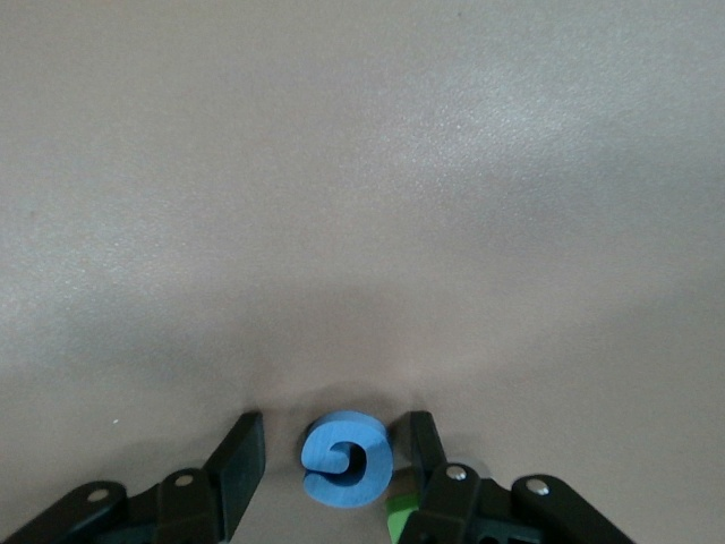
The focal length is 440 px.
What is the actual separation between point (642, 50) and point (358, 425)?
158 millimetres

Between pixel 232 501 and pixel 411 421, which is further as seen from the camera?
pixel 411 421

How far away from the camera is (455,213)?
0.149 meters

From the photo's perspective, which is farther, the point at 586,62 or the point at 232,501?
the point at 586,62

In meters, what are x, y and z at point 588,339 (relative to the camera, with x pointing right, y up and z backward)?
(0.079, -0.023, -0.154)

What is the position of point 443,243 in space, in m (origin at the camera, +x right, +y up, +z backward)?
(0.027, 0.010, -0.150)

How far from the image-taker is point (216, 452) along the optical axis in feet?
0.421

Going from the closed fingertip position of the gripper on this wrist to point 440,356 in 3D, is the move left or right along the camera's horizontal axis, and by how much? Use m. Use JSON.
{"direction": "right", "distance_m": 0.037}

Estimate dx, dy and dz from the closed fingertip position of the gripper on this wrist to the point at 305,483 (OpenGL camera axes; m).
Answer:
(-0.010, -0.013, 0.013)

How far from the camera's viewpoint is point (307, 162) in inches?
5.77

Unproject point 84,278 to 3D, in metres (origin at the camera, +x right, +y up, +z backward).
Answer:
(-0.096, -0.001, -0.148)

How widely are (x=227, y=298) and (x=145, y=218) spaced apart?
1.51 inches

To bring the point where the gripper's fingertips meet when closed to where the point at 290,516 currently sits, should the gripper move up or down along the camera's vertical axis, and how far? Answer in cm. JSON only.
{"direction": "down", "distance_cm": 2.8}

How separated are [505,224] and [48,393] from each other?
16.9cm

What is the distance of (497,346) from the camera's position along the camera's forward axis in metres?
0.153

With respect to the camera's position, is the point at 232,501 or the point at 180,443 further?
the point at 180,443

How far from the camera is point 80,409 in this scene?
0.153 metres

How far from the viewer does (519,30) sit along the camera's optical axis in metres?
0.144

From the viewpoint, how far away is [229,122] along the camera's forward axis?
0.145 meters

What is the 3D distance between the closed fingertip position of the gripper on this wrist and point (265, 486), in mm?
31

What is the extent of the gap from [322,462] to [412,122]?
0.120m

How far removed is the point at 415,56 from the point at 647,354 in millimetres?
131

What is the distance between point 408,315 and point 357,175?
51 mm

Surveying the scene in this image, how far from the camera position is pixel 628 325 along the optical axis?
6.04 inches

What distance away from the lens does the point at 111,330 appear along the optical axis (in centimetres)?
15.0
